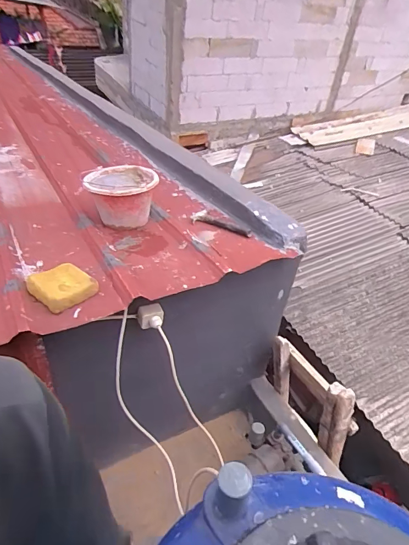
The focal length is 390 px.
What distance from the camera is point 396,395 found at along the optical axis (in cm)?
248.4

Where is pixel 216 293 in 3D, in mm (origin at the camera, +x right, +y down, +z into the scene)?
(40, 68, 1242)

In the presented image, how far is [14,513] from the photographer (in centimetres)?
23.7

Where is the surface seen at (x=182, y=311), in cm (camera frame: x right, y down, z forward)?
(-7.0, 12.4, 124.3)

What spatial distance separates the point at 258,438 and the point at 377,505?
687mm

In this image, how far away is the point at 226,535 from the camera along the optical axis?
2.049ft

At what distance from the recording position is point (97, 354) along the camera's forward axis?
1051 millimetres

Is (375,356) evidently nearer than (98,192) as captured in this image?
No

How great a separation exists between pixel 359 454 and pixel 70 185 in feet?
7.060

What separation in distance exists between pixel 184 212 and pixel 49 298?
64.0 cm

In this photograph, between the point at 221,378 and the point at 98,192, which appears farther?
the point at 221,378

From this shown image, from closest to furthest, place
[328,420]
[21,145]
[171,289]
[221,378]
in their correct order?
[171,289] < [328,420] < [221,378] < [21,145]

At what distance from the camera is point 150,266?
3.629ft

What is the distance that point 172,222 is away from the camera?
1.326 m

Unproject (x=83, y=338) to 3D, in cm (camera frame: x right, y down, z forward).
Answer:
(-32.2, 17.5, 103.0)

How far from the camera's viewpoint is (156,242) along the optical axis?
1.242 metres

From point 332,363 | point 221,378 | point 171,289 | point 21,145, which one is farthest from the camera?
point 332,363

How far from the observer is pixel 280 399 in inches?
61.41

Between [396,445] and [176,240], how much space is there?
1.928 meters

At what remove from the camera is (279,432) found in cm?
134.3

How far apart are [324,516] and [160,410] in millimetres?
906

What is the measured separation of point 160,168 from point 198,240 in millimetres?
639

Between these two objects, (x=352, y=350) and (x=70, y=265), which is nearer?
(x=70, y=265)
